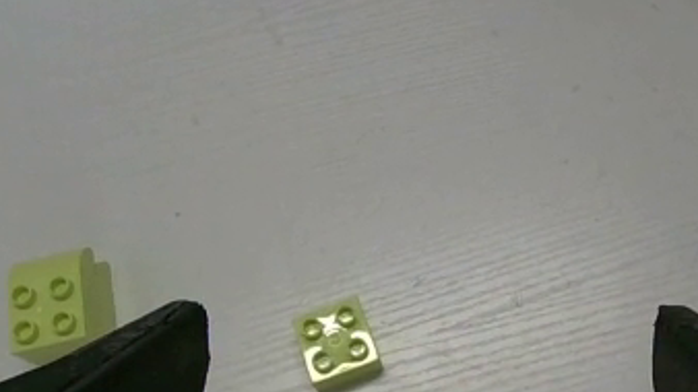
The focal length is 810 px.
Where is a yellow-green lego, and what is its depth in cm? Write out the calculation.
Position in the image: (60, 296)
Endpoints: (8, 311), (113, 299)
Apparent span = √((113 - 8)² + (311 - 299)²) = 106 px
Actual span ≈ 4.4 cm
Distance from the camera = focal length · actual span / apparent span = 810 · 4.4 / 106 = 33.6 cm
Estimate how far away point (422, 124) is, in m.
0.422
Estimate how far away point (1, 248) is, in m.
0.396
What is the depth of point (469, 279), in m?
0.391
